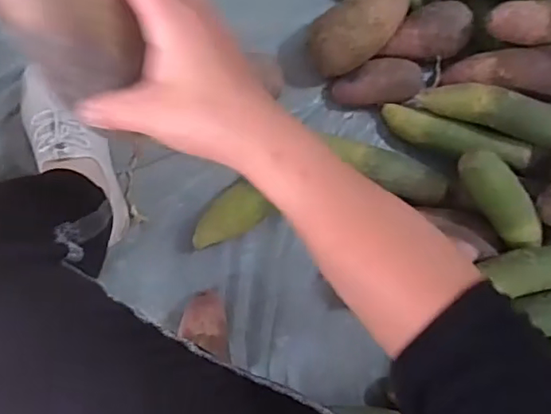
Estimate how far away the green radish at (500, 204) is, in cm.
69.6
